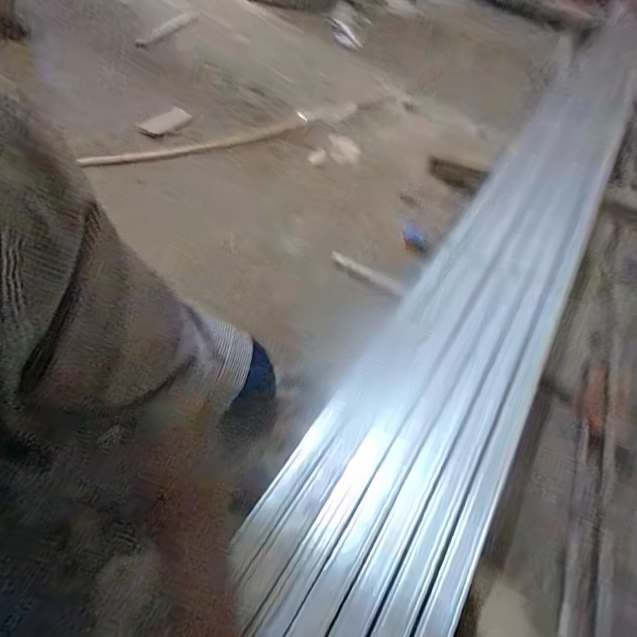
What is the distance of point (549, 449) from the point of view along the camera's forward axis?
0.929m

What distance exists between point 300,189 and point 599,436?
1.021m

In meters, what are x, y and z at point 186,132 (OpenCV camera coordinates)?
(-0.415, -0.585, 1.301)

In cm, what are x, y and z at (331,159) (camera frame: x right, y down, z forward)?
(4.4, -54.8, 142.6)

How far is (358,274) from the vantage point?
105.4cm

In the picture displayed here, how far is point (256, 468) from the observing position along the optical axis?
2.124 ft

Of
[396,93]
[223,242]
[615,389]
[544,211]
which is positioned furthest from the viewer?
[396,93]

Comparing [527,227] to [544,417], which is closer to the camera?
[544,417]

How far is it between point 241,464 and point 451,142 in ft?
4.806

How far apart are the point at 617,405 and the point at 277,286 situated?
2.720 ft

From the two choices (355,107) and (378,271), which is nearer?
(378,271)

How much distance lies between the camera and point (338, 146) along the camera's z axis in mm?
1455

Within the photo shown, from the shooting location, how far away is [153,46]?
5.550 feet

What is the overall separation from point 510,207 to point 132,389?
1486 mm

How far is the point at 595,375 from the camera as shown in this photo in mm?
969

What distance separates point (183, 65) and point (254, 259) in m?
1.102

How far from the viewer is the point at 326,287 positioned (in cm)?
107.2

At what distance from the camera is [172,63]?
1665 mm

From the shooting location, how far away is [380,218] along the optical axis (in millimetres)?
1330

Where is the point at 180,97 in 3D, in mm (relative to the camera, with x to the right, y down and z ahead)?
(-528, -848, 1587)

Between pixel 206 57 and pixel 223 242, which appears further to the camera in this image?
pixel 206 57

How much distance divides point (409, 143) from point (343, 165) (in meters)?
0.278

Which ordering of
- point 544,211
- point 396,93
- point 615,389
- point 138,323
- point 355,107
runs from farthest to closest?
1. point 396,93
2. point 355,107
3. point 544,211
4. point 615,389
5. point 138,323
